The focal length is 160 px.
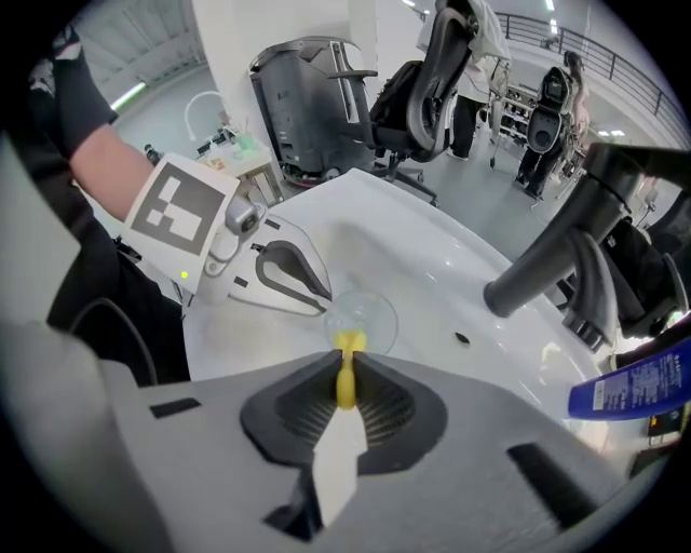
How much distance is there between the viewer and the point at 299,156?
3.380ft

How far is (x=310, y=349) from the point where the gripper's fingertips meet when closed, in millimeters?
117

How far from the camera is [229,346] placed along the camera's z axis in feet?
0.63

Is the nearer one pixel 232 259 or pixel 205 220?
pixel 205 220

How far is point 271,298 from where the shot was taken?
0.489 ft

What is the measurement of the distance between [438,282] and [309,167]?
1.28 m

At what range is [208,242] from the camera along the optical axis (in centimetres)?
9.0

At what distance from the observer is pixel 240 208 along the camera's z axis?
10.5cm

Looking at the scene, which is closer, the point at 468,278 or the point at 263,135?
the point at 468,278

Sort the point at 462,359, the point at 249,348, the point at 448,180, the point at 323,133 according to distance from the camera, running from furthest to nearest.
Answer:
1. the point at 448,180
2. the point at 323,133
3. the point at 249,348
4. the point at 462,359

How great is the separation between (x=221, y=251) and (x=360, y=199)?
231 millimetres

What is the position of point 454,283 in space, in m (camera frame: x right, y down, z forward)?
(0.126, 0.016, 0.174)

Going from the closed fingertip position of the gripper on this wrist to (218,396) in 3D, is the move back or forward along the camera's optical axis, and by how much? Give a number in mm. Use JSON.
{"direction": "back", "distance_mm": 66}

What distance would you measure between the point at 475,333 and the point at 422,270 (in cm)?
9.6

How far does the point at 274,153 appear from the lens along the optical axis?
121.9 centimetres

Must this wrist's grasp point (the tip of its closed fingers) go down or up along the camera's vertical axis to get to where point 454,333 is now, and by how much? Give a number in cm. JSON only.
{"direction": "down", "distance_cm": 2.4}

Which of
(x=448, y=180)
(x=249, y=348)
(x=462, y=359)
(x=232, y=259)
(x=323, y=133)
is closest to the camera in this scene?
(x=232, y=259)

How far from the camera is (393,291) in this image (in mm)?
214

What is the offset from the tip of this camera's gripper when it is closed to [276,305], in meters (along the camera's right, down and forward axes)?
(-0.065, -0.018, 0.046)

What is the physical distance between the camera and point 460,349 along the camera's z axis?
0.17 meters

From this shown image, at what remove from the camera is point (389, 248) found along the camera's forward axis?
21.3cm

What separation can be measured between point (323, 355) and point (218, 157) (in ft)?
3.45

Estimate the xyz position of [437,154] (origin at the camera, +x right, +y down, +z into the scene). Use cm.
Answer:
(47.5, -61.6, 69.1)

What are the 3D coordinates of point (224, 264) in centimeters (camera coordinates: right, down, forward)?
(-10.4, -0.5, 11.6)

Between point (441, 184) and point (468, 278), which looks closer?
point (468, 278)

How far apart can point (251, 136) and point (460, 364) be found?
3.313 ft

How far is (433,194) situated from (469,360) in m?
1.05
